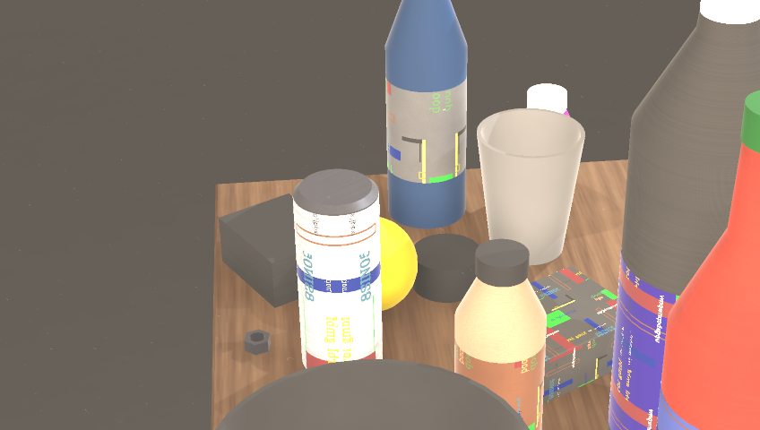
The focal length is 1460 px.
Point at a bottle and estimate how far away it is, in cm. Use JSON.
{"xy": [504, 330], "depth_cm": 81.6}
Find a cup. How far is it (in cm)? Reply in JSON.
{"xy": [530, 182], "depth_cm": 101.8}
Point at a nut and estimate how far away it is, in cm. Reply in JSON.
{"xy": [257, 341], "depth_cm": 97.4}
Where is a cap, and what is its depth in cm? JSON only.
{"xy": [444, 267], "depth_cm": 101.4}
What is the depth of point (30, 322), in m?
2.467
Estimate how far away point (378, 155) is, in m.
2.951
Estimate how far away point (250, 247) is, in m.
1.026
